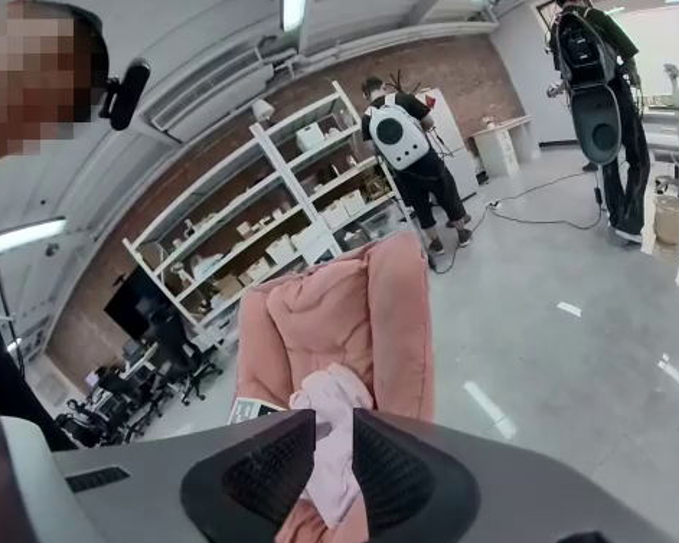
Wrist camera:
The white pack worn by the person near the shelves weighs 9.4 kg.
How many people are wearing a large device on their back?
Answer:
Two people are wearing one.
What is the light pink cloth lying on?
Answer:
The pink padded chair
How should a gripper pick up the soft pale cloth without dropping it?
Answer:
Pinch a thick fold of the cloth firmly between the jaws and lift it slowly so it doesn't slip out.
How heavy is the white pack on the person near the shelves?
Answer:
9.4 kg
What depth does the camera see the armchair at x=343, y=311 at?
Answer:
Approximately 0.49 m.
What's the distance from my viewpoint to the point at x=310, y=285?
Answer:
Approximately 0.56 m.
